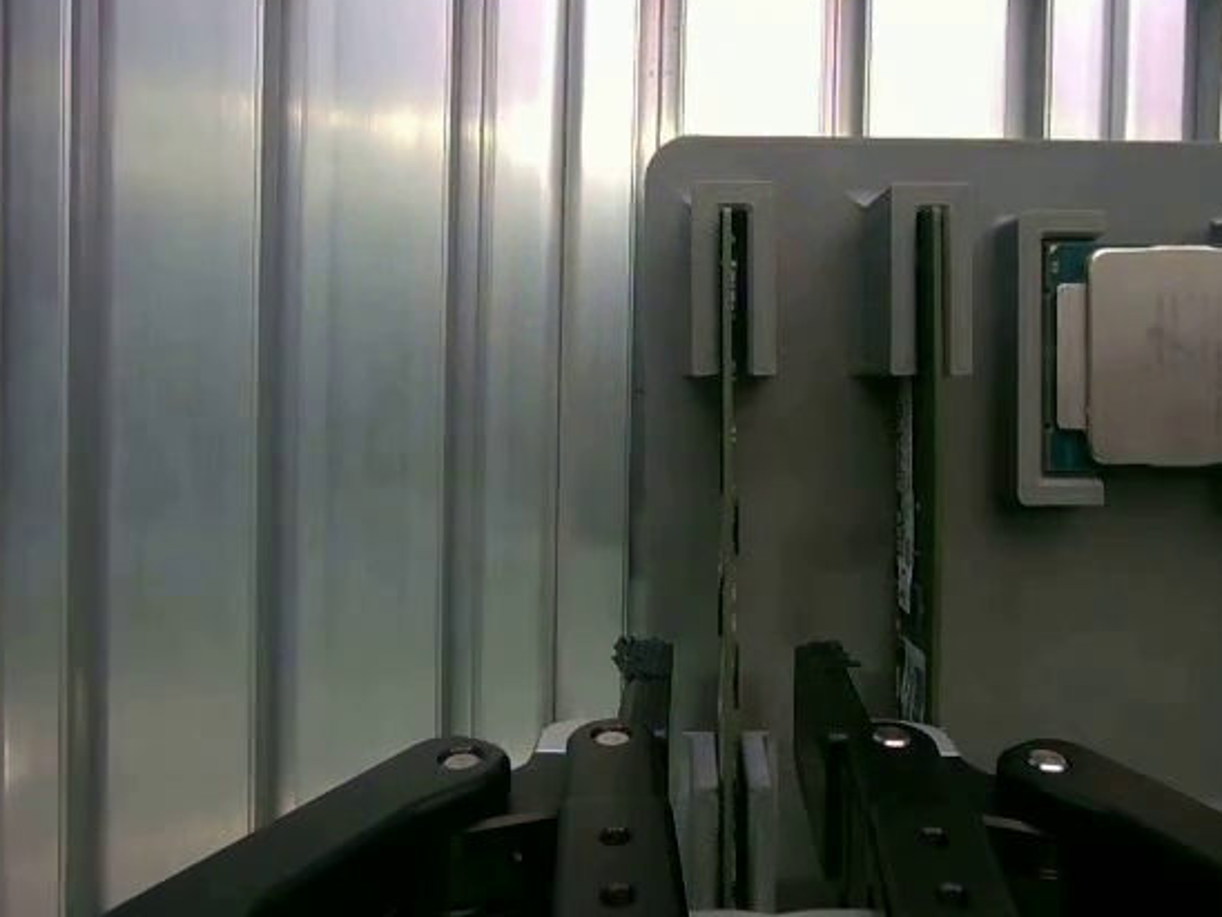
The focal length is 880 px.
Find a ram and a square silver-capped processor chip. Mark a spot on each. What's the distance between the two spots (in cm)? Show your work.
Ram: pixel (730, 429), depth: about 15.7 cm
Square silver-capped processor chip: pixel (1178, 358), depth: about 17.0 cm
Gap in the image plane: about 8.9 cm
Depth gap = 17.0 - 15.7 = 1.3 cm
Straight-line distance = sqrt(gap in the image plane^2 + depth gap^2) = sqrt(8.9^2 + 1.3^2) = 9.0 cm
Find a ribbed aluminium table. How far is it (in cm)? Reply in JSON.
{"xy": [322, 404], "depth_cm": 18.6}
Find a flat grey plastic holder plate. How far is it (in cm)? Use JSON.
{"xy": [812, 514], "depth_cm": 18.2}
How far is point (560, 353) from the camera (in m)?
0.189
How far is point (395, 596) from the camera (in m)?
0.187
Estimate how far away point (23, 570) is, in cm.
18.4
